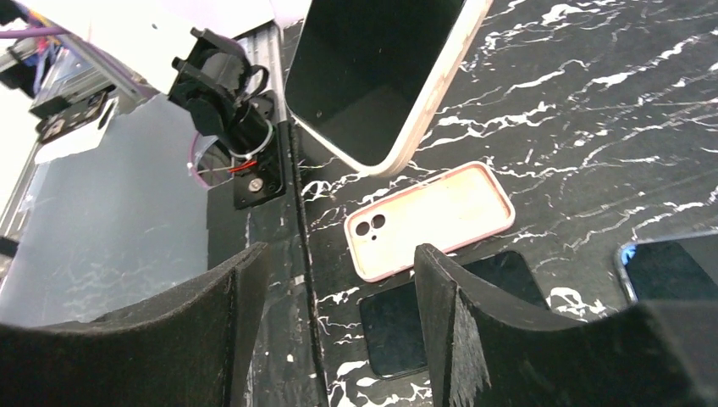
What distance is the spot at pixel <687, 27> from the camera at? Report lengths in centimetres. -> Maybe 36.0 centimetres.
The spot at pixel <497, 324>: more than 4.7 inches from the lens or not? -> No
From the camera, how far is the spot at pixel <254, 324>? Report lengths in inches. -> Roughly 5.0 inches.
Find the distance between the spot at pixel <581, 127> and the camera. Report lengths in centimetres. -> About 34.6 centimetres from the camera.
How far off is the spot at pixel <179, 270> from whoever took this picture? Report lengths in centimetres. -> Approximately 43.7 centimetres.
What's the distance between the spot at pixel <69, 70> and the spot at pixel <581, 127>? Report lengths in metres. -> Best guess: 1.055 metres.
